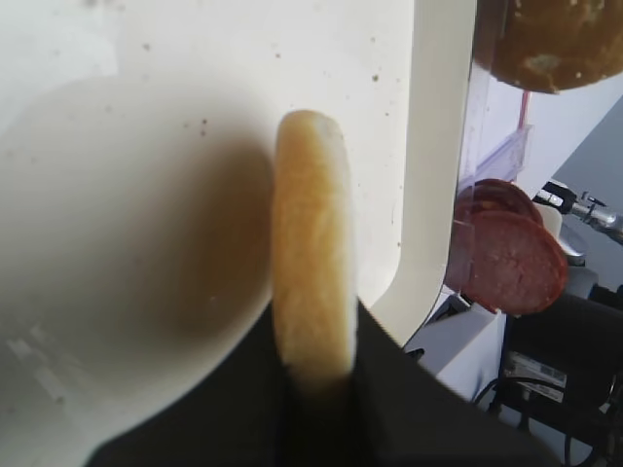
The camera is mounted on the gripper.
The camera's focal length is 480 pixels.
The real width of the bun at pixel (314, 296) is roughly 14 mm.
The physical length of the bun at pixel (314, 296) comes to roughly 52 mm.
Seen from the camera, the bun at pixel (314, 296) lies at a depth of 77 mm.
